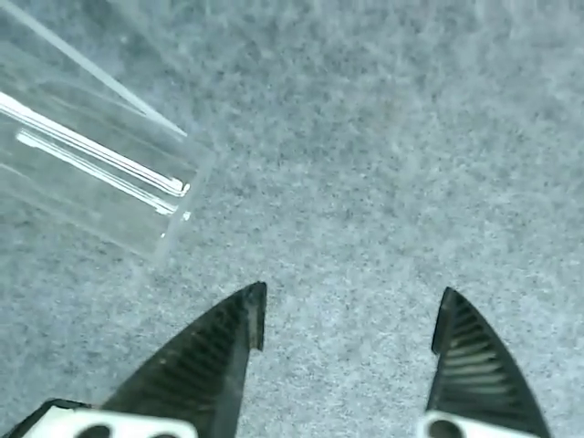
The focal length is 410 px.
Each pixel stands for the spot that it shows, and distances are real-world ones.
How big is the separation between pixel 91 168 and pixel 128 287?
5.1 cm

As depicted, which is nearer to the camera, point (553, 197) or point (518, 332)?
point (553, 197)

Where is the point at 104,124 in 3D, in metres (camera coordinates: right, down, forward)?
(-0.071, -0.034, 0.148)

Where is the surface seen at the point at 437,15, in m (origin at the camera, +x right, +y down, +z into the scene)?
(0.046, -0.069, 0.140)

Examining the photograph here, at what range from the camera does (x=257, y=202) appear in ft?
0.53

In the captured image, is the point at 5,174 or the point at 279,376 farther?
the point at 279,376

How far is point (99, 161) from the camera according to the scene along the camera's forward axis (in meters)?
0.15

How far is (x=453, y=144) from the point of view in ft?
0.51

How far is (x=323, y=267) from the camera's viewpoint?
17.1cm

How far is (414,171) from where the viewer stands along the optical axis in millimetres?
158

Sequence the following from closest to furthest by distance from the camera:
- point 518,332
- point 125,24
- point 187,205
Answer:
point 125,24 → point 187,205 → point 518,332

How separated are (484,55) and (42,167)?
0.16m

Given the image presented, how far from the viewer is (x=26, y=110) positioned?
0.14 m

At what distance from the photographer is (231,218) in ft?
0.53

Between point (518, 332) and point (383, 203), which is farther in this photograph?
point (518, 332)

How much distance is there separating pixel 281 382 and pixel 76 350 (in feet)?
0.30

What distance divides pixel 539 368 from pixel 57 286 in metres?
0.21

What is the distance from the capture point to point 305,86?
5.75 inches

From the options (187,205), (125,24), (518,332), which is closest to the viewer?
(125,24)

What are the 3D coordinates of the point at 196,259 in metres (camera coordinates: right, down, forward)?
(-0.043, 0.016, 0.168)

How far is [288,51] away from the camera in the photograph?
142 mm

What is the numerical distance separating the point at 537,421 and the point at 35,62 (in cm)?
17.5

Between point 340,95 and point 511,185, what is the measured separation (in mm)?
76
